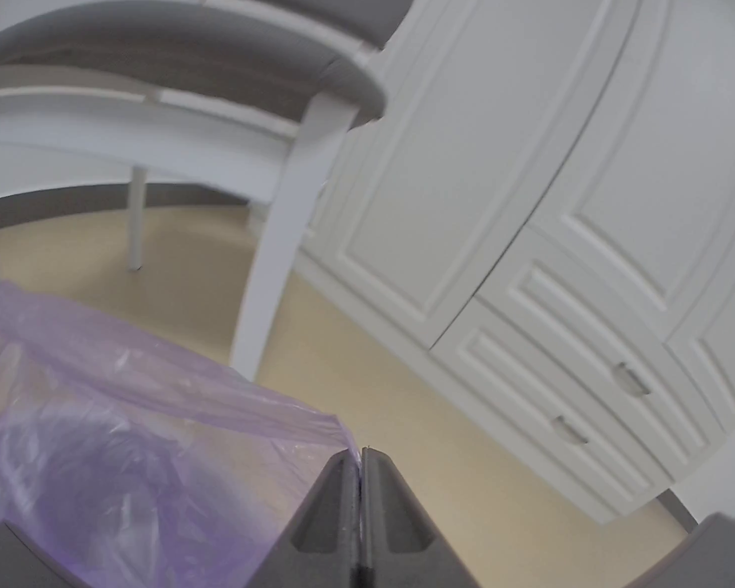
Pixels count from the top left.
Q1. Need depth of the spot at pixel <442, 467> from the camera. (in centimetres) Reply in plain English.
A1. About 44.7 centimeters from the camera.

Q2. Give the depth of the spot at pixel <477, 118> relative to the camera. (in centimetres) Reply in plain English.
A2. Roughly 47.1 centimeters from the viewpoint.

Q3. Where along the depth axis is the spot at pixel <459, 193>, counting from the camera? (in centimetres) Reply in plain English.
A3. The camera is 52.6 centimeters from the spot at pixel <459, 193>.

Q4. quick check: the spot at pixel <482, 182> or the spot at pixel <275, 218> closer to cam? Reply in plain English.
A4. I'd say the spot at pixel <275, 218>.

Q5. Is the spot at pixel <461, 411> located more distant from the camera compared to the spot at pixel <302, 259>? Yes or no?
A5. no

Q6. Between the spot at pixel <442, 467> and the spot at pixel <477, 118>, what's the distance? (in centimetres) Reply in plain English.
A6. Roughly 72.0 centimeters in a straight line.

Q7. If you measured straight from the spot at pixel <482, 182> to the spot at pixel <302, 259> with a ruler, what would you get? (in centimetres) Reply in plain English.
A7. Just about 54.7 centimeters.

